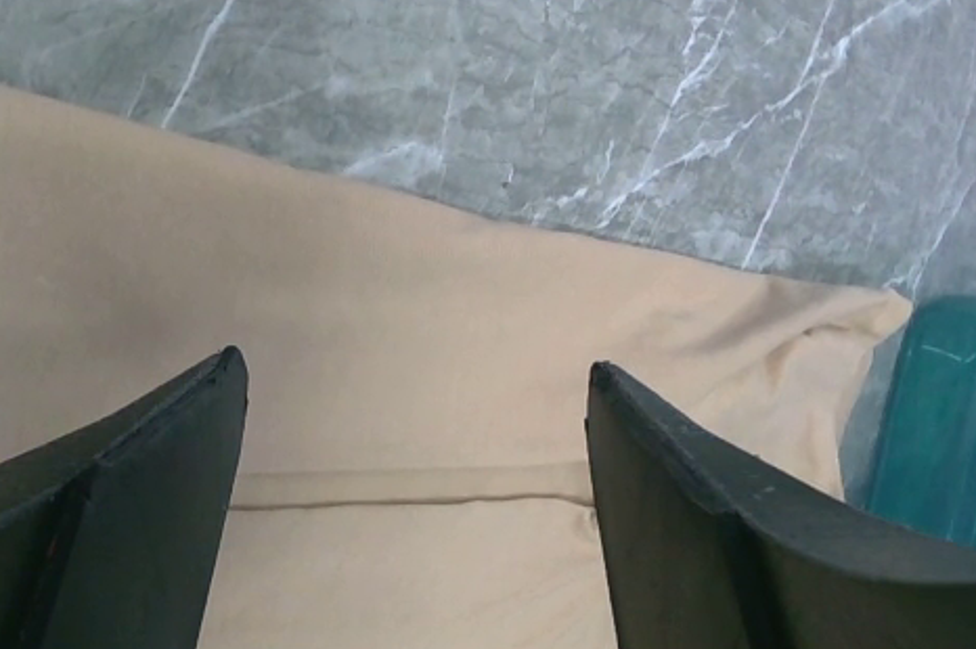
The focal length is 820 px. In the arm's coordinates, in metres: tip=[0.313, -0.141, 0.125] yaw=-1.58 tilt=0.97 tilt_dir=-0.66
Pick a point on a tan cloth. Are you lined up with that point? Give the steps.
Tan cloth: pixel (5, 258)
Spot straight below the gripper: (170, 290)
Offset right in the picture ≈ -0.041 m
Offset up in the picture ≈ 0.013 m
Picture right, in the arm's axes = (cos(yaw), sin(yaw)) = (cos(-1.58), sin(-1.58)) = (-0.009, -1.000)
Picture up, in the arm's axes = (-sin(yaw), cos(yaw)) = (1.000, -0.009)
Move = offset right × picture right + offset up × picture up = -0.041 × (-0.009, -1.000) + 0.013 × (1.000, -0.009) = (0.013, 0.041) m
Goal = tip + move = (0.313, -0.141) + (0.013, 0.041) = (0.326, -0.100) m
Length of the move = √(0.013² + 0.041²) = 0.043 m
Lined up (within 0.02 m)? 0.043 ≥ 0.02, so no
